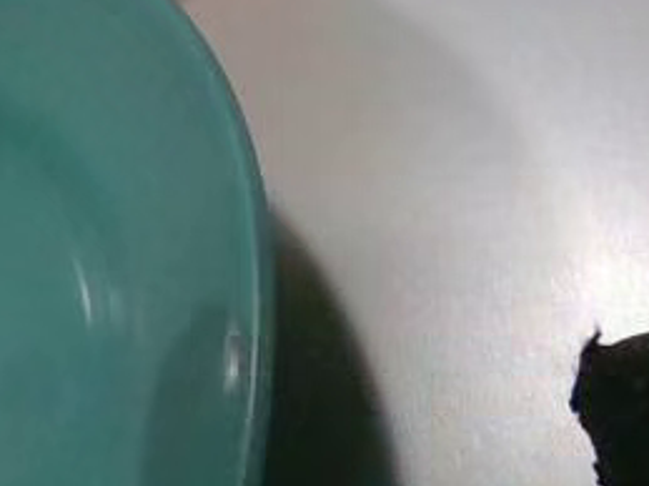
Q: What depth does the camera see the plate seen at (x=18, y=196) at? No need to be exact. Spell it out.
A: Sixteen centimetres.
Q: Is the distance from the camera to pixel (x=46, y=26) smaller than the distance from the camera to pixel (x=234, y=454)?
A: No.
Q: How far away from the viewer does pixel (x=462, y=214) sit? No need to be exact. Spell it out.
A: Fourteen centimetres.
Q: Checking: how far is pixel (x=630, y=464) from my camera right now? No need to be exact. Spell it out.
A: Nine centimetres.
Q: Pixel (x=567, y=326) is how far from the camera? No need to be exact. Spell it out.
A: Twelve centimetres.
